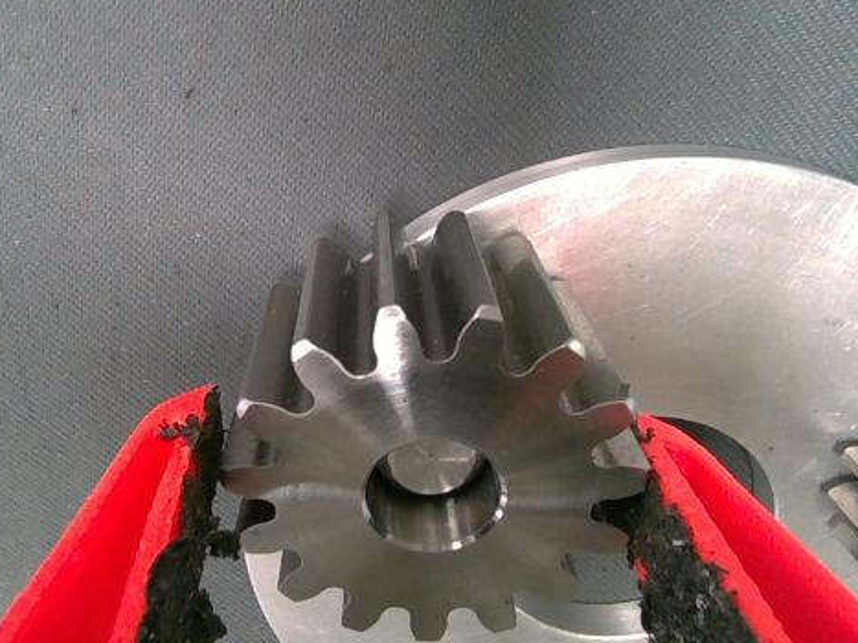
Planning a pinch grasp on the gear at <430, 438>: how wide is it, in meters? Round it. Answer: Around 0.05m
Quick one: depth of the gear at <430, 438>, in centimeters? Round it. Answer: Around 8cm
